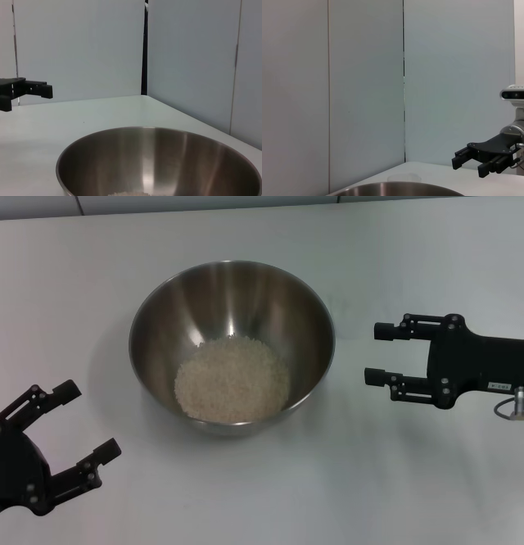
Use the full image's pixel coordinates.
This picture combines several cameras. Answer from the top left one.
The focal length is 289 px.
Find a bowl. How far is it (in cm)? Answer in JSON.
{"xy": [147, 153], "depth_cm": 42.4}
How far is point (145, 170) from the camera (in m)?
0.42
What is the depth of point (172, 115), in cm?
80.1
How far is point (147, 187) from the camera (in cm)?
41.3
